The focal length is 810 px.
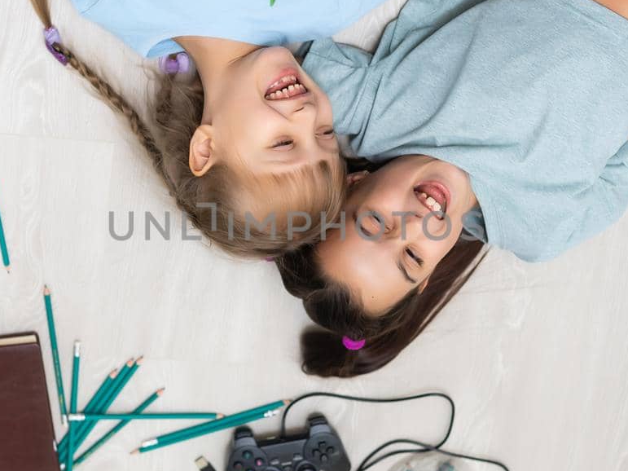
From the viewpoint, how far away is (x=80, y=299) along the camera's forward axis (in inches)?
44.8

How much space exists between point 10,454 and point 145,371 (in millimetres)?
217

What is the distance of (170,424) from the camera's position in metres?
1.16

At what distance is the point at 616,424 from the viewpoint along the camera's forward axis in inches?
48.2

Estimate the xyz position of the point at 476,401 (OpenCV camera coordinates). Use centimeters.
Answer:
(24, 25, 121)

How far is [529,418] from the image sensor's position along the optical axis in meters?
1.22

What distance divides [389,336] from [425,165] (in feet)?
0.88

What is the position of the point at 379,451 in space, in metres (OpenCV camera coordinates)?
(0.10, 0.32, 1.19)

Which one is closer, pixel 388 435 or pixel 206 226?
pixel 206 226

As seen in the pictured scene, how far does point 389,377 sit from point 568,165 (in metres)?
0.40

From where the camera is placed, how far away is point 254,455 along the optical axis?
3.70ft

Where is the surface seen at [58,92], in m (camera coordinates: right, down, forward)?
(-0.35, -0.20, 1.09)

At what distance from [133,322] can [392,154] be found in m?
0.44

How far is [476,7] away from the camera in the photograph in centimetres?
107

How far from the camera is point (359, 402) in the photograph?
1.19 metres

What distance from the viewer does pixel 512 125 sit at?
1022 mm

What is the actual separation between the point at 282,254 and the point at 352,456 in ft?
1.14

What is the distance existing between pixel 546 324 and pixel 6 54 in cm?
86

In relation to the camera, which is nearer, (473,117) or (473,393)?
(473,117)

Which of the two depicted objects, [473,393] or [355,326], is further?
[473,393]

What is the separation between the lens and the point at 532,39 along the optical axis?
1029 mm
